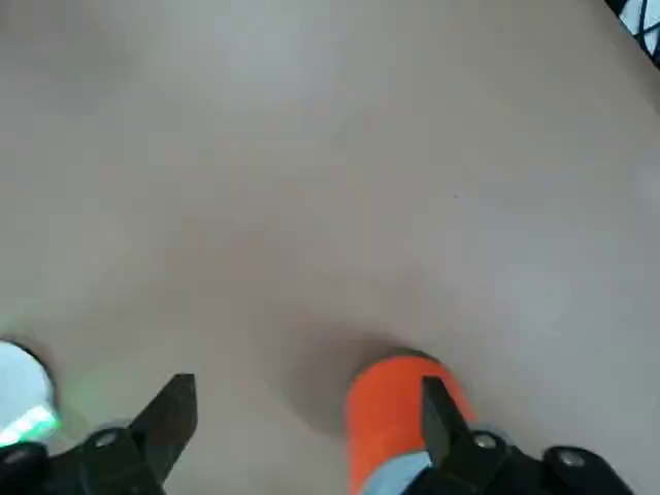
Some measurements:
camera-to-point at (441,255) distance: 553 mm
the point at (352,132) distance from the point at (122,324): 458 mm
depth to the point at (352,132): 527 mm
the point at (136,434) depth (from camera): 106 mm
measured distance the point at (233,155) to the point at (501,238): 384 mm
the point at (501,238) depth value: 543 mm
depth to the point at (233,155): 550 mm
